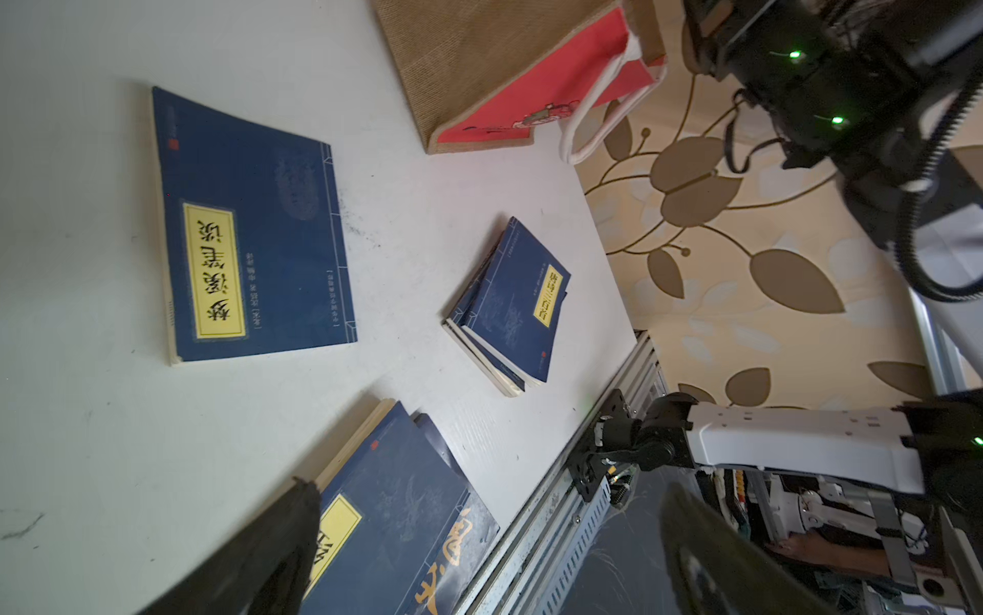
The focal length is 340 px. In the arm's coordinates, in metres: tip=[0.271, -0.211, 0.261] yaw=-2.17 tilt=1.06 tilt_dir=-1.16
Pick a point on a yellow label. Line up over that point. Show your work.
Yellow label: at (210, 225)
Going straight down, the gripper lands at: (271, 464)
Offset right in the picture ≈ -0.074 m
Offset up in the picture ≈ 0.155 m
Picture right, in the arm's axes = (cos(yaw), sin(yaw)) = (cos(-2.17), sin(-2.17)) = (-0.564, -0.826)
Picture up, in the arm's axes = (-sin(yaw), cos(yaw)) = (0.826, -0.564)
Move = offset right × picture right + offset up × picture up = -0.074 × (-0.564, -0.826) + 0.155 × (0.826, -0.564) = (0.170, -0.026) m
Goal = tip + move = (0.271, -0.211) + (0.170, -0.026) = (0.441, -0.237) m
Length of the move = √(0.170² + (-0.026)²) = 0.172 m
Lined up before the move (within 0.02 m)? 0.172 ≥ 0.02, so no
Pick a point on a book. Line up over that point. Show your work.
Book: at (257, 289)
Going straight down, the gripper lands at: (271, 464)
Offset right in the picture ≈ -0.037 m
Offset up in the picture ≈ 0.120 m
Picture right, in the arm's axes = (cos(yaw), sin(yaw)) = (cos(-2.17), sin(-2.17)) = (-0.564, -0.826)
Picture up, in the arm's axes = (-sin(yaw), cos(yaw)) = (0.826, -0.564)
Move = offset right × picture right + offset up × picture up = -0.037 × (-0.564, -0.826) + 0.120 × (0.826, -0.564) = (0.120, -0.037) m
Goal = tip + move = (0.271, -0.211) + (0.120, -0.037) = (0.391, -0.248) m
Length of the move = √(0.120² + (-0.037)²) = 0.126 m
Lined up before the move (within 0.02 m)? 0.126 ≥ 0.02, so no
